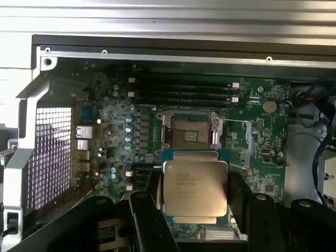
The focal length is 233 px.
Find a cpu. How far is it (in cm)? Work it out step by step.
Pixel: (195, 189)
Opposite edges: (194, 223), (194, 150)
Span in the image = 223 - 150 = 73 px
True span ≈ 4.2 cm
Depth = focal length · true span / span in the image = 233 · 4.2 / 73 = 13.4 cm
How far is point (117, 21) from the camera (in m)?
0.368
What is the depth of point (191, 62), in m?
0.196
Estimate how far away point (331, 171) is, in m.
0.262
